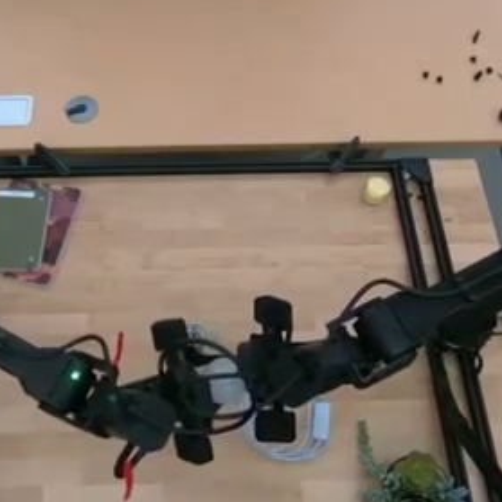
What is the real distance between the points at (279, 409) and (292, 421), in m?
0.024
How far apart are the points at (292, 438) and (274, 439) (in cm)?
3.3
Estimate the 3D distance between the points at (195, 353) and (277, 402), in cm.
12.2
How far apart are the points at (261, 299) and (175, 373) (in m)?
0.165
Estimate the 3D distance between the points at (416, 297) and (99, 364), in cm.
36.8
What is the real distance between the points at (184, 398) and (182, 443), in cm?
9.9
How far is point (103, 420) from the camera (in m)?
0.650
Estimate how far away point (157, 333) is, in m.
0.754
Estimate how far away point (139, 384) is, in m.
0.713
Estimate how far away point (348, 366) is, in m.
0.632
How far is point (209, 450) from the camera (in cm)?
72.6
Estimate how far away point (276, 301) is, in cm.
76.3
